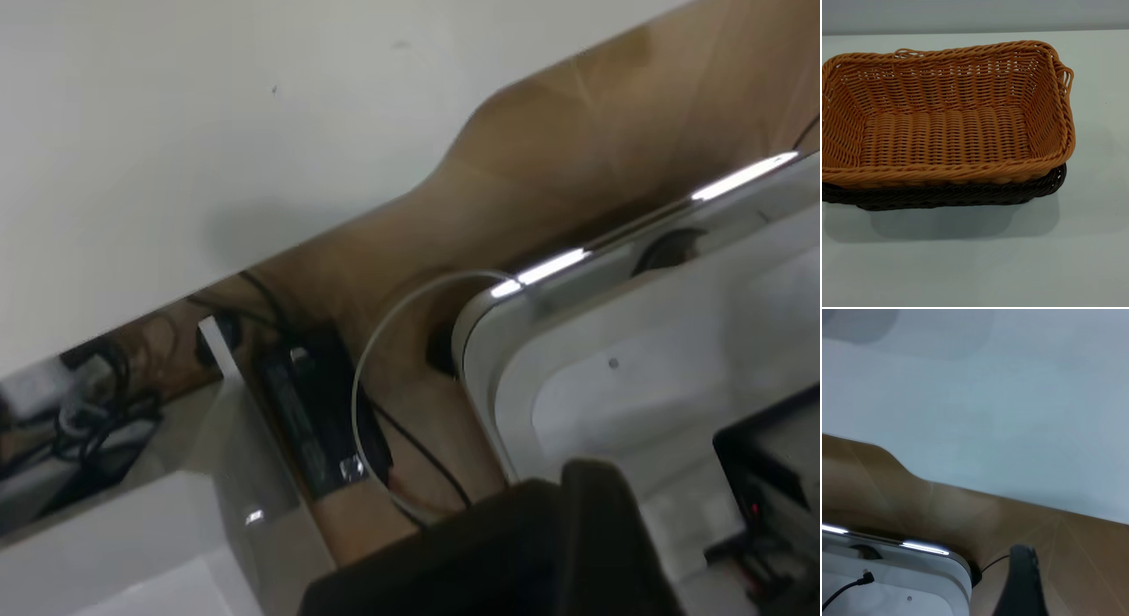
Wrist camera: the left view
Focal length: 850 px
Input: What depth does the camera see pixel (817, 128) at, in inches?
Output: 50.7 inches.
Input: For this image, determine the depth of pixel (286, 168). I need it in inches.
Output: 15.6 inches.
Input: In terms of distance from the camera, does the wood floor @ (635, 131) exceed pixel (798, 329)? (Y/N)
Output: Y.
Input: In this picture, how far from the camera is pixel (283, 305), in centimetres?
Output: 122.0 centimetres.
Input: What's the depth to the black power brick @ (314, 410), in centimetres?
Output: 120.1 centimetres.
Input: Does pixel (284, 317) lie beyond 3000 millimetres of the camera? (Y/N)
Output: N.
